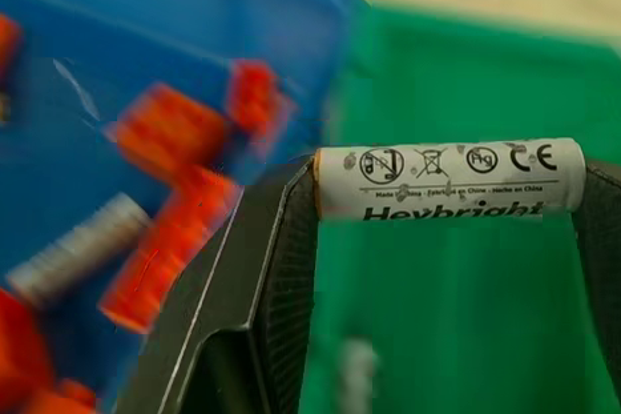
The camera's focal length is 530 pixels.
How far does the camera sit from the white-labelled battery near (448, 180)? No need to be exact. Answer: 91 mm
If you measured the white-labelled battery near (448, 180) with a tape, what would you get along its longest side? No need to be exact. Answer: 46 mm
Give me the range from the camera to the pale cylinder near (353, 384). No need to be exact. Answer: 152 mm
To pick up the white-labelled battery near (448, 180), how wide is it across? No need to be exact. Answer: 13 mm
